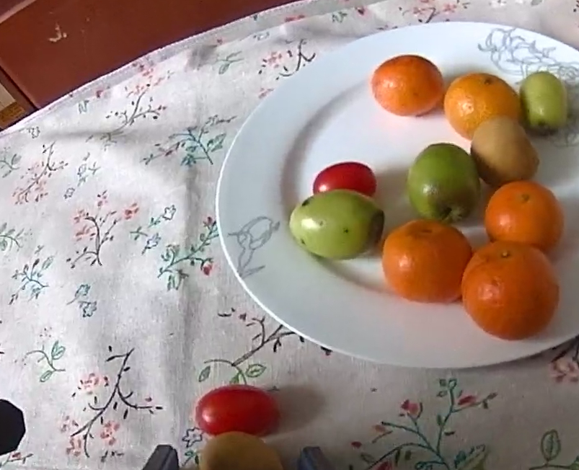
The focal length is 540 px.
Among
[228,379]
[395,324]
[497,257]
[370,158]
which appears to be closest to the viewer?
[497,257]

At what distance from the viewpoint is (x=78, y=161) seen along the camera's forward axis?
35.0cm

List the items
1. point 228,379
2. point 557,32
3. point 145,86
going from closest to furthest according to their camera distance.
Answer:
point 228,379, point 557,32, point 145,86

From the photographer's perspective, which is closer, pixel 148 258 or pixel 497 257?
pixel 497 257

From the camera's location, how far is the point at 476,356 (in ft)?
0.546

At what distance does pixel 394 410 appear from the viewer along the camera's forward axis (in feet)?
0.566

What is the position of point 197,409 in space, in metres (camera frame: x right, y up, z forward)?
(-0.034, -0.064, 0.190)

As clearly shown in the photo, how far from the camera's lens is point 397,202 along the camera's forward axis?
0.228 m

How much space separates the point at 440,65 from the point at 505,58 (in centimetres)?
3.5

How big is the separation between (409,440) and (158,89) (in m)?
0.283

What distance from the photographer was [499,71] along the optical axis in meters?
0.255

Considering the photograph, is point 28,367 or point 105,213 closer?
point 28,367

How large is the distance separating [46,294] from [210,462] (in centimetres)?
17.2

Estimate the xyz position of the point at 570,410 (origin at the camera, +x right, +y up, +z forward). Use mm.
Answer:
(94, -52, 151)

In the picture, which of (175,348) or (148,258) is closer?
(175,348)

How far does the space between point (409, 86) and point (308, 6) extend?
0.141 metres

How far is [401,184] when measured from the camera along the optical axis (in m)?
0.234

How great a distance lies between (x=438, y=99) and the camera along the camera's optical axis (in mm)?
245

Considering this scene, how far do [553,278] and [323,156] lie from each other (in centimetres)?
13.5

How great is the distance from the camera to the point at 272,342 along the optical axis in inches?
8.34

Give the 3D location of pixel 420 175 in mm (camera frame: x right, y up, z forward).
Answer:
(50, 24, 203)

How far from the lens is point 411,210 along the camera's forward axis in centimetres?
22.3

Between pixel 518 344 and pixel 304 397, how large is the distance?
0.262 ft
